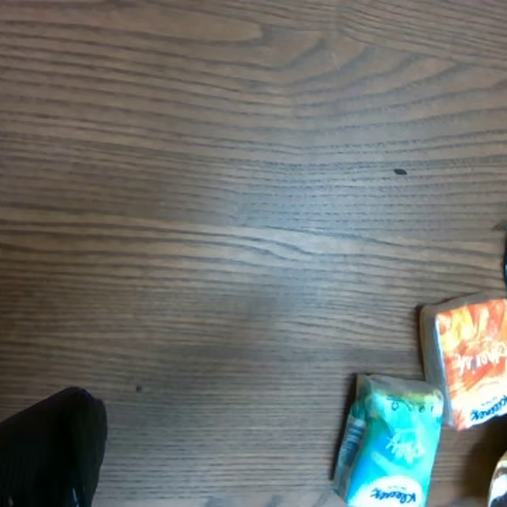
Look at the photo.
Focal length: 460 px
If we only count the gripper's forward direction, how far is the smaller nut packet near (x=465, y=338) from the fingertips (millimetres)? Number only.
156
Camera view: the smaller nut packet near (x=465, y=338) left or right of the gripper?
right
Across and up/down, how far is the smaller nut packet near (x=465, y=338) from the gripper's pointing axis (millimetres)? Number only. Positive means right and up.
[89, -96]
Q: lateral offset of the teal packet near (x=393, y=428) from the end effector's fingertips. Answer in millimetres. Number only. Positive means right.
43
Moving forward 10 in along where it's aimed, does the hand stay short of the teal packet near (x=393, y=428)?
Nope
